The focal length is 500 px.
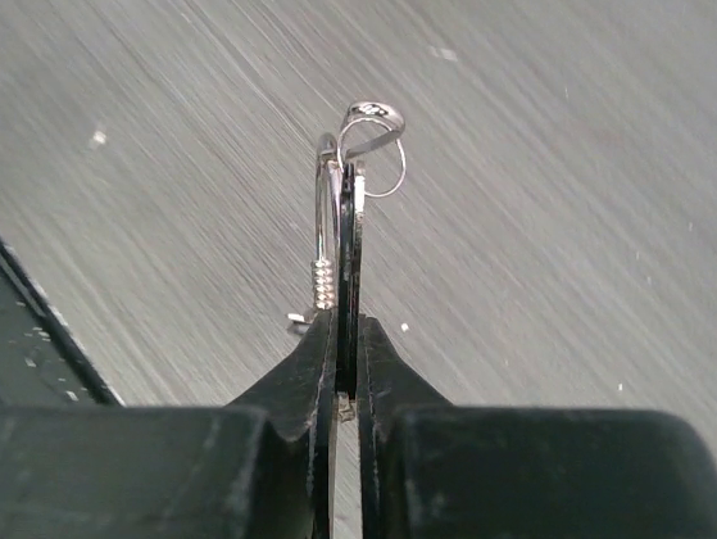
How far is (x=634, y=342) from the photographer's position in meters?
0.39

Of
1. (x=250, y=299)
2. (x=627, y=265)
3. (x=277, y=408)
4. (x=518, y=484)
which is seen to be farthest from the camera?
(x=627, y=265)

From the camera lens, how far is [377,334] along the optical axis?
0.410ft

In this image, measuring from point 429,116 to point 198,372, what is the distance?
270mm

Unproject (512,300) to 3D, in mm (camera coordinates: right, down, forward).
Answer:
(119, 24, 387)

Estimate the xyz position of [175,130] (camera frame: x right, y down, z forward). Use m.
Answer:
(-0.144, -0.109, 0.391)

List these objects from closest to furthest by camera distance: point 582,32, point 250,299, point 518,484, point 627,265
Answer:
1. point 518,484
2. point 250,299
3. point 627,265
4. point 582,32

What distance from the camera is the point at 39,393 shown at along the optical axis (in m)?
0.34

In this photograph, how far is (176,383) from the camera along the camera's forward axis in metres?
0.35

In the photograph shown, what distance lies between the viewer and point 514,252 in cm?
39.6

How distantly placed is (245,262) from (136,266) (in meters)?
0.08

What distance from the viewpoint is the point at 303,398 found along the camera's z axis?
0.280ft

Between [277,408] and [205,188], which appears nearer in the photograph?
[277,408]

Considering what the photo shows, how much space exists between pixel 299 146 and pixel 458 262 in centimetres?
15.5

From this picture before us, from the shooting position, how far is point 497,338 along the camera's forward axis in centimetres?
38.0

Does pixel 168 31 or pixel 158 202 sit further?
pixel 168 31

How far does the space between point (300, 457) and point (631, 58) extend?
0.51 m

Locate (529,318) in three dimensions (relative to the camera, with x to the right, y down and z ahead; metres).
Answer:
(0.131, 0.038, 0.386)

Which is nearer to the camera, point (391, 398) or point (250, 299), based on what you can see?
point (391, 398)

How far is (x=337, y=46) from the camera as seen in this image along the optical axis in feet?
1.38

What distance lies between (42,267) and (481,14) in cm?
41.4

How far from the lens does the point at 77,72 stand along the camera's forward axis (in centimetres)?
39.4

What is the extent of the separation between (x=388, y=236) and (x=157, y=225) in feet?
0.57
